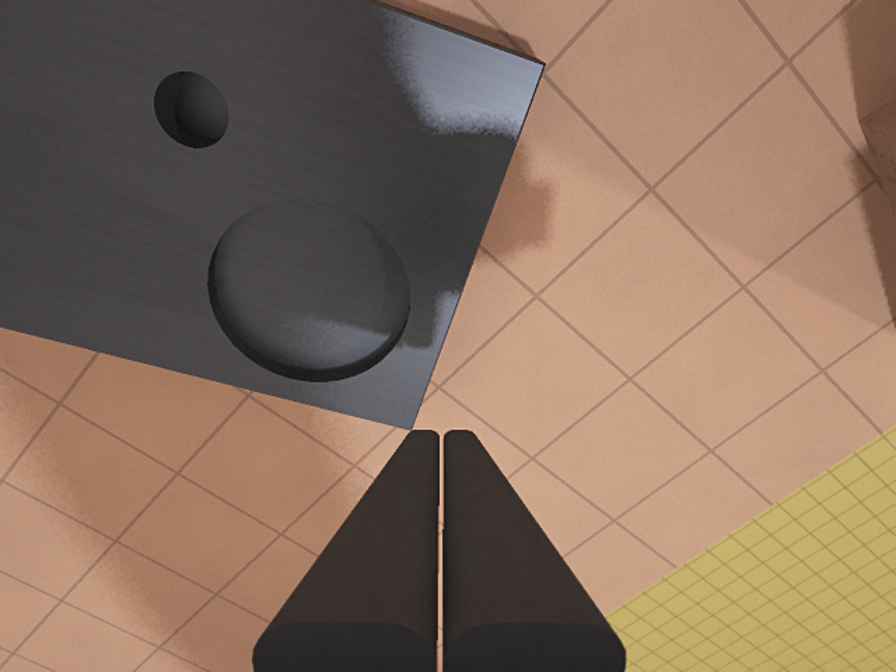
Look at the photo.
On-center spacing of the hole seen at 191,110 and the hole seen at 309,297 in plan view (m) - 0.045 m
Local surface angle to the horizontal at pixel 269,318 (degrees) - 0 deg
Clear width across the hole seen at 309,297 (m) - 0.046 m
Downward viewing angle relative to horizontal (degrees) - 62 deg
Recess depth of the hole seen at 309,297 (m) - 0.005 m
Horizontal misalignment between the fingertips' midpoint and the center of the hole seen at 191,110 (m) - 0.074 m
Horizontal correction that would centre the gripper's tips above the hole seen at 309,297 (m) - 0.033 m
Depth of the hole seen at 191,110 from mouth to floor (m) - 0.010 m
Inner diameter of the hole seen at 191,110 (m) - 0.014 m
